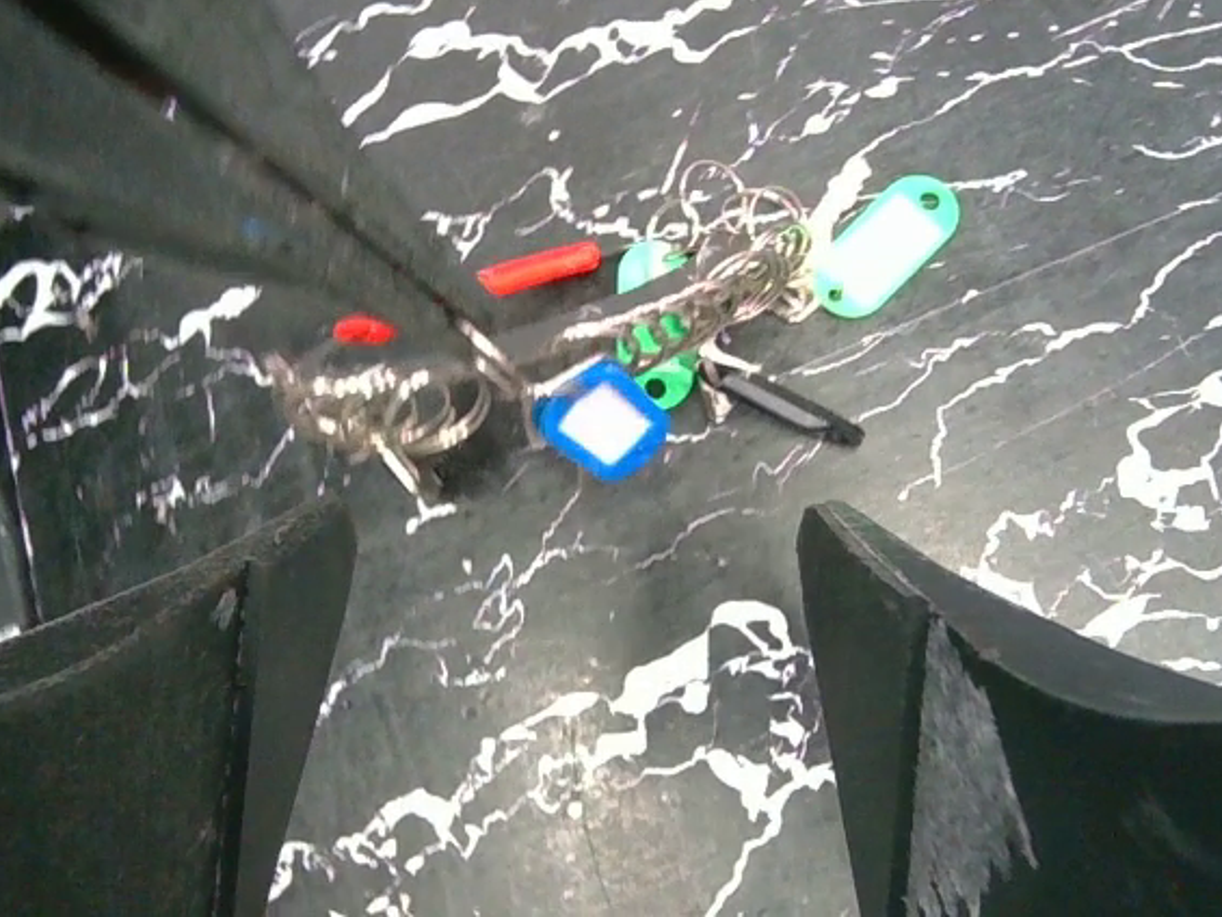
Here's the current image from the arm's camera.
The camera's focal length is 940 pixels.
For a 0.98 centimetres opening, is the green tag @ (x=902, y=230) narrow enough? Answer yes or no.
No

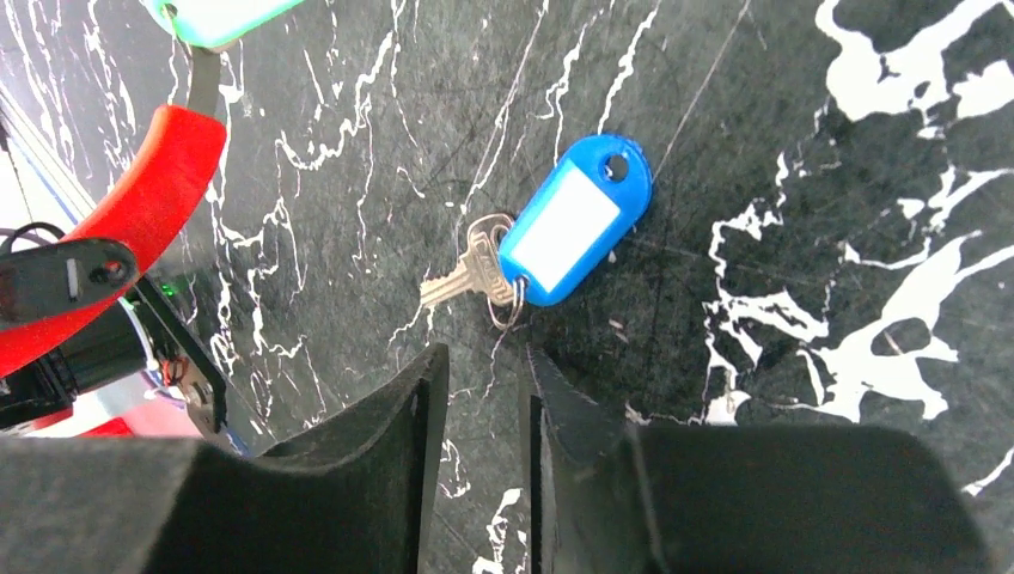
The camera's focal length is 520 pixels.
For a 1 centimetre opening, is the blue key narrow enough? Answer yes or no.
No

